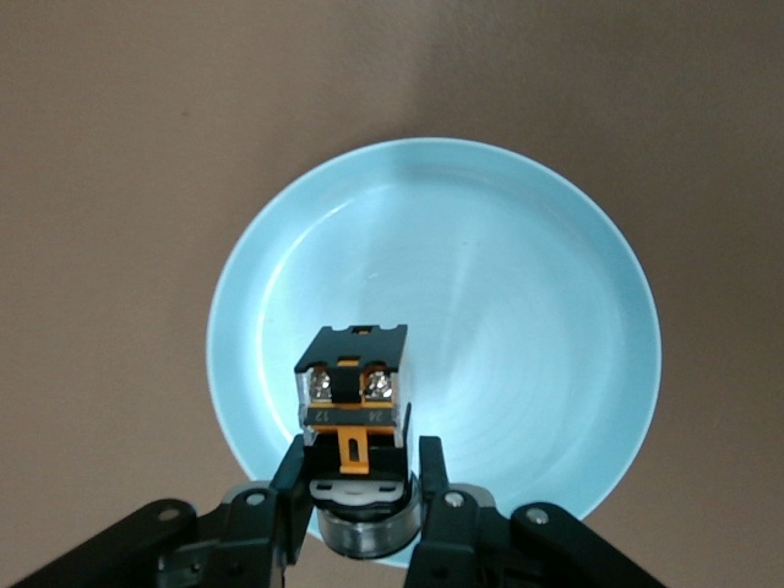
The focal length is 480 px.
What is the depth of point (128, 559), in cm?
9.4
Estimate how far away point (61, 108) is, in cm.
20.3
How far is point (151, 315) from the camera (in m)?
0.220
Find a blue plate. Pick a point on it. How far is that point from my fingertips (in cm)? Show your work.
Where the fingertips would meet: pixel (366, 478), depth ~ 16.4 cm
Blue plate: pixel (456, 239), depth ~ 20.0 cm
Ahead = object depth - fingertip depth = 20.0 - 16.4 = 3.6 cm
Right of the fingertips ~ 3.6 cm
Down from the fingertips ~ -8.7 cm
Straight-line distance = sqrt(ahead**2 + right**2 + down**2) = sqrt(3.6**2 + 3.6**2 + (-8.7)**2) = 10.1 cm
